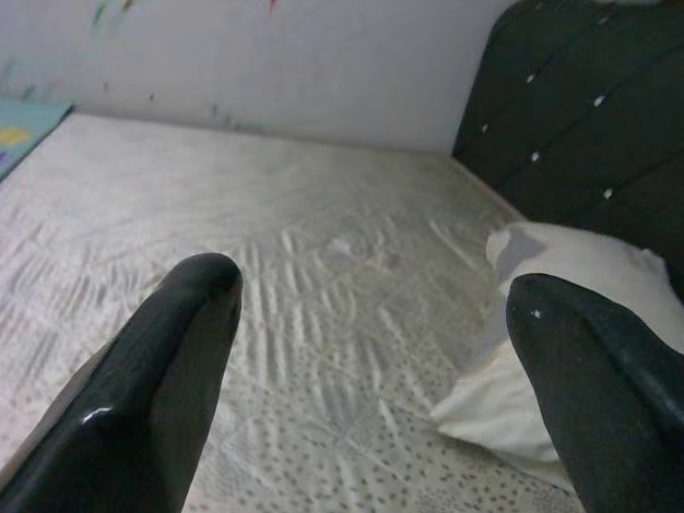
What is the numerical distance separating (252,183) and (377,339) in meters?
0.577

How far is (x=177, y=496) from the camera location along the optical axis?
74 millimetres

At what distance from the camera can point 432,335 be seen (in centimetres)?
73.3

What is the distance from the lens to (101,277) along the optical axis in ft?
2.282

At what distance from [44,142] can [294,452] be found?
998 mm

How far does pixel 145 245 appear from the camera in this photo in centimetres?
79.4

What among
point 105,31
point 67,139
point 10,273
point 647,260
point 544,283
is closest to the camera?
point 544,283

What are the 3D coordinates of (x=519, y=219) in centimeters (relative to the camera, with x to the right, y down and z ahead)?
(50.3, -10.3, 125.0)

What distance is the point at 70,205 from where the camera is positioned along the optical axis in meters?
0.853

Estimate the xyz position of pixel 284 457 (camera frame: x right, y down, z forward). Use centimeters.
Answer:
(-6.4, 22.6, 49.6)

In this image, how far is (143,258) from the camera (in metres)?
0.758

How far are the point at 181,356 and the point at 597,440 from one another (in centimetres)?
6.8

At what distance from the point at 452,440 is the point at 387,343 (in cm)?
18.0

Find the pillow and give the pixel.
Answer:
(591, 262)

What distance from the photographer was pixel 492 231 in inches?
45.07

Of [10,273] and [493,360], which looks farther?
[10,273]

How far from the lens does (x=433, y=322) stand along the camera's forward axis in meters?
0.763

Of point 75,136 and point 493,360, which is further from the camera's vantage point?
point 75,136
